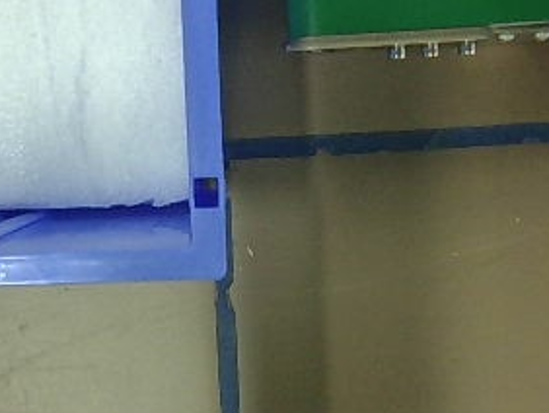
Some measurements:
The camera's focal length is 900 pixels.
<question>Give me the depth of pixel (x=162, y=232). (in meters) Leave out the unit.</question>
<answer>0.35</answer>
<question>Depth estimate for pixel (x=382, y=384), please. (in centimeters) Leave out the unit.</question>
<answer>46</answer>
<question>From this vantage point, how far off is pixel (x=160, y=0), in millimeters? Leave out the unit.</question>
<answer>401</answer>
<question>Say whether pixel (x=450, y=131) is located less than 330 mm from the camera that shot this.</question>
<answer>no</answer>
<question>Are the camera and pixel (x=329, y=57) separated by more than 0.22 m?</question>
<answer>yes</answer>
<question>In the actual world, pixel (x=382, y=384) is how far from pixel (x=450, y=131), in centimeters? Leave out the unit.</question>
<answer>13</answer>
